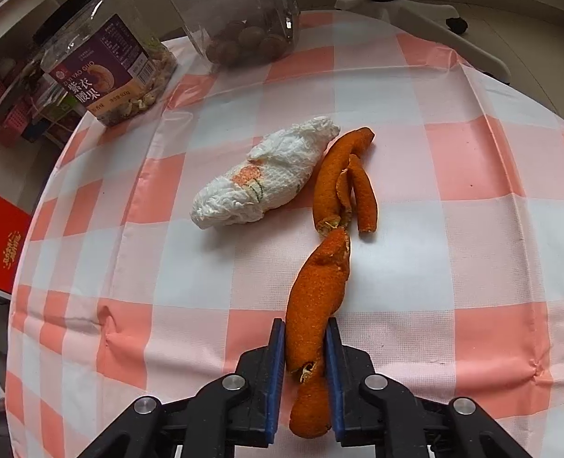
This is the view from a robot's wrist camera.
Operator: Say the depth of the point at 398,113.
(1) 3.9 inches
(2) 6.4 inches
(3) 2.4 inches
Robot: 2
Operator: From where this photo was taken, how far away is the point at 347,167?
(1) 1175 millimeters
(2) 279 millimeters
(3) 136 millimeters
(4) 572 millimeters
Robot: 3
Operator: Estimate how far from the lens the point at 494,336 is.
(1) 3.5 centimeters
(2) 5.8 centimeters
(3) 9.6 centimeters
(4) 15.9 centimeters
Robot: 3
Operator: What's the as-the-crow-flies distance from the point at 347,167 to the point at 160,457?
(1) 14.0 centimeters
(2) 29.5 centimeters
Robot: 1
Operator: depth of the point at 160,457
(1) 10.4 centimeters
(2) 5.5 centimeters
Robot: 2
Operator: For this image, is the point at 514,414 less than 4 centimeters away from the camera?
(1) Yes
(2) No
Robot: 2
